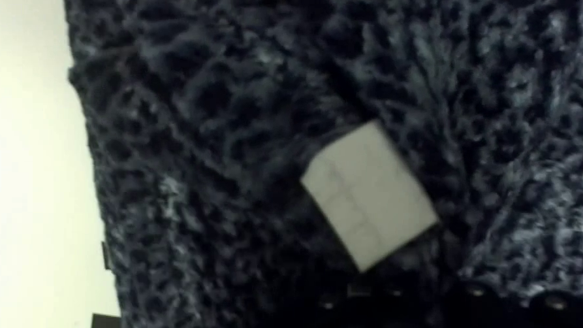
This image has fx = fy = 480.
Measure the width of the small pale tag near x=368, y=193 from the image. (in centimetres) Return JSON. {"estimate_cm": 3.0}
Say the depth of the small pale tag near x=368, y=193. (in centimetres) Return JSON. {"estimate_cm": 14.5}
